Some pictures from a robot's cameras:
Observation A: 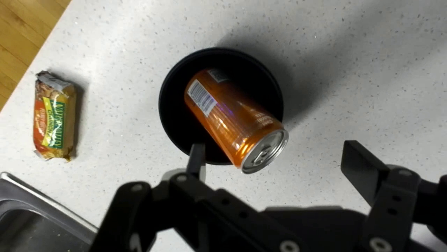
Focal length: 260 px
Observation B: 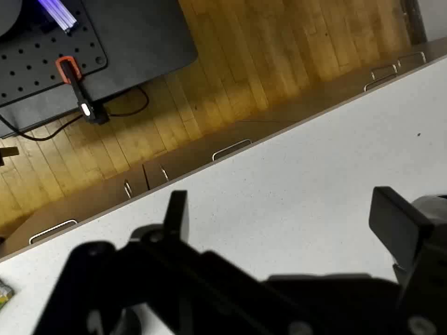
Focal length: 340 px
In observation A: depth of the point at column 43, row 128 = 30.1 centimetres
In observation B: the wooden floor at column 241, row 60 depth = 152.3 centimetres
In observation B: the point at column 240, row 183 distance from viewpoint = 68.6 centimetres
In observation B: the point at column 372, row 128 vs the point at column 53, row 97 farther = The point at column 372, row 128
